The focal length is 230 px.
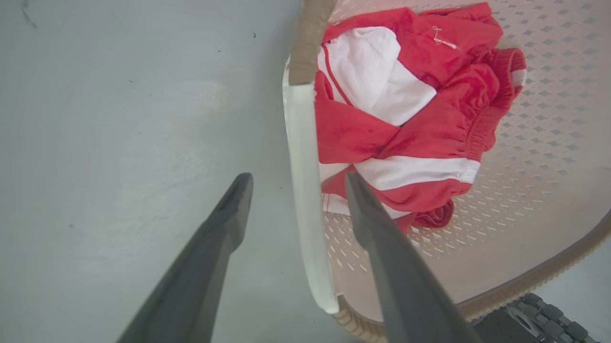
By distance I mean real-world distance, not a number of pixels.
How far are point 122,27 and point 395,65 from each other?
0.895 feet

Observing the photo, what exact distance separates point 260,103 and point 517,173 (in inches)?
12.64

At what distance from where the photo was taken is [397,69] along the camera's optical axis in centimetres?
24.2

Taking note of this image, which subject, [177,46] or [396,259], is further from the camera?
[177,46]

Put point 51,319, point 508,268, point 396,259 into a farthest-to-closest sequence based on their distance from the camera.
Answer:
point 51,319
point 508,268
point 396,259

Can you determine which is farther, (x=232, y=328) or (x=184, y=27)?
(x=232, y=328)

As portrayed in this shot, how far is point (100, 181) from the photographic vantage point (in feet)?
0.827

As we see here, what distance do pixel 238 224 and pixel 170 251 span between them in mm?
255

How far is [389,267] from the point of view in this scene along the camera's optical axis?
0.208 ft

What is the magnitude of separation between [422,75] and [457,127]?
6.6 cm

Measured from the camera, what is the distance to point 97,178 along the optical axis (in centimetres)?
25.1

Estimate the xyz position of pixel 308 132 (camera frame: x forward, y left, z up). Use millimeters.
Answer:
(109, -2, 15)

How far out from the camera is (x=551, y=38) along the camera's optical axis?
0.214 metres

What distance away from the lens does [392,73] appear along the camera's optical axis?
243 millimetres

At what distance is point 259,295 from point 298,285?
56mm

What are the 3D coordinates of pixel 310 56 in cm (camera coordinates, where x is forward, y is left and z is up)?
(10.8, -0.3, 5.1)

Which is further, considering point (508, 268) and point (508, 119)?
point (508, 119)

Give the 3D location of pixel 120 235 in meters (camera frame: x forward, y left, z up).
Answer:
(0.266, 0.215, -0.084)

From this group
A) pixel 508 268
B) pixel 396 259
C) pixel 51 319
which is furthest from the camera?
pixel 51 319

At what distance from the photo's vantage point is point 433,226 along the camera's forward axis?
261mm

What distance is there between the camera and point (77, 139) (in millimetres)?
238

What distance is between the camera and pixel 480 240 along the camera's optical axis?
243 mm

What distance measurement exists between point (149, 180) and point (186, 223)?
6.5 centimetres
